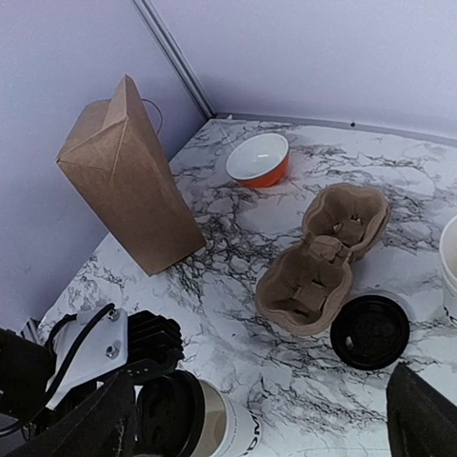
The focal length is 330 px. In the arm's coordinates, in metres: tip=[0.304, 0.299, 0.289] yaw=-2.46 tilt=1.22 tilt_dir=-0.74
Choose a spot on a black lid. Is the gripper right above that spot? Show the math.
Black lid: pixel (370, 328)
Where the gripper would land: (358, 438)
Error right in the picture ≈ 0.032 m
Error up in the picture ≈ 0.123 m
Picture right, in the arm's axes = (cos(yaw), sin(yaw)) = (cos(-2.46), sin(-2.46)) = (-0.777, -0.630)
Picture up, in the arm's axes = (-sin(yaw), cos(yaw)) = (0.630, -0.777)
Move = error right · picture right + error up · picture up = 0.032 · (-0.777, -0.630) + 0.123 · (0.630, -0.777) = (0.053, -0.116) m
Goal = tip + move = (0.304, 0.299) + (0.053, -0.116) = (0.357, 0.183) m
Length of the move = √(0.053² + (-0.116)²) = 0.128 m
Lined up (within 0.02 m)? 0.128 ≥ 0.02, so no
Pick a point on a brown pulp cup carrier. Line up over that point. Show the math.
Brown pulp cup carrier: pixel (305, 288)
Where the gripper would land: (358, 438)
Error right in the picture ≈ -0.039 m
Error up in the picture ≈ 0.194 m
Picture right, in the arm's axes = (cos(yaw), sin(yaw)) = (cos(-2.46), sin(-2.46)) = (-0.777, -0.630)
Picture up, in the arm's axes = (-sin(yaw), cos(yaw)) = (0.630, -0.777)
Move = error right · picture right + error up · picture up = -0.039 · (-0.777, -0.630) + 0.194 · (0.630, -0.777) = (0.153, -0.126) m
Goal = tip + move = (0.304, 0.299) + (0.153, -0.126) = (0.457, 0.173) m
Length of the move = √(0.153² + (-0.126)²) = 0.198 m
Already lined up (within 0.02 m)? 0.198 ≥ 0.02, so no
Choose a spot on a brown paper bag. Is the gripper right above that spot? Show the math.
Brown paper bag: pixel (111, 159)
Where the gripper would land: (358, 438)
Error right in the picture ≈ -0.230 m
Error up in the picture ≈ 0.317 m
Picture right, in the arm's axes = (cos(yaw), sin(yaw)) = (cos(-2.46), sin(-2.46)) = (-0.777, -0.630)
Picture up, in the arm's axes = (-sin(yaw), cos(yaw)) = (0.630, -0.777)
Move = error right · picture right + error up · picture up = -0.230 · (-0.777, -0.630) + 0.317 · (0.630, -0.777) = (0.378, -0.101) m
Goal = tip + move = (0.304, 0.299) + (0.378, -0.101) = (0.682, 0.198) m
Length of the move = √(0.378² + (-0.101)²) = 0.391 m
Lined up (within 0.02 m)? 0.391 ≥ 0.02, so no
